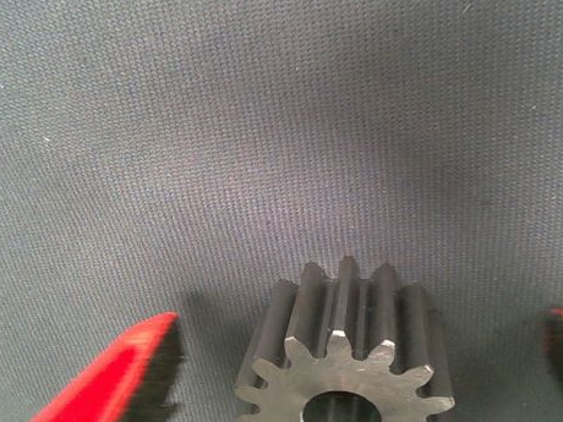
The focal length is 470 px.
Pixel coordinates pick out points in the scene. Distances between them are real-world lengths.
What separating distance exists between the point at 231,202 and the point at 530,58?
2.35 inches

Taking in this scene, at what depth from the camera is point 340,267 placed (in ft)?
0.315

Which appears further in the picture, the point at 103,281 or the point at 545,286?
the point at 103,281

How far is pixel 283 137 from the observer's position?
0.088m

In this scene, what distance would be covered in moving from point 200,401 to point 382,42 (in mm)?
97

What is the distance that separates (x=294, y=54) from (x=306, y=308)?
0.044 m

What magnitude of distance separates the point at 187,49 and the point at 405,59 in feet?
0.124

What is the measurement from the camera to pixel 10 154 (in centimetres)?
10.1

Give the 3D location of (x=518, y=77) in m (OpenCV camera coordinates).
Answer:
(0.039, -0.022, 0.075)

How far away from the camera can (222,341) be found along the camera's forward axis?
11.2cm

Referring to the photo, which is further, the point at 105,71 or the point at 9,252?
the point at 9,252

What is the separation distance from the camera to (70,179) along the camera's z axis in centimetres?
10.1

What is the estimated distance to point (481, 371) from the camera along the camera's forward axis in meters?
0.102

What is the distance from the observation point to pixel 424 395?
3.07 inches

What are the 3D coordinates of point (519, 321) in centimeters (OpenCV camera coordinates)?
(5.0, 2.3, 9.5)

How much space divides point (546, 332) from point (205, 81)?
86 mm

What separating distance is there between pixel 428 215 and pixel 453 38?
0.106ft

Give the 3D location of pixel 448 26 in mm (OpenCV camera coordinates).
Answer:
(27, -30, 74)

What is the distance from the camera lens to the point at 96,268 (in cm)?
11.0

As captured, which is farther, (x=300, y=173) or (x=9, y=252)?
(x=9, y=252)

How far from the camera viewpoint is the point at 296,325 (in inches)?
3.16
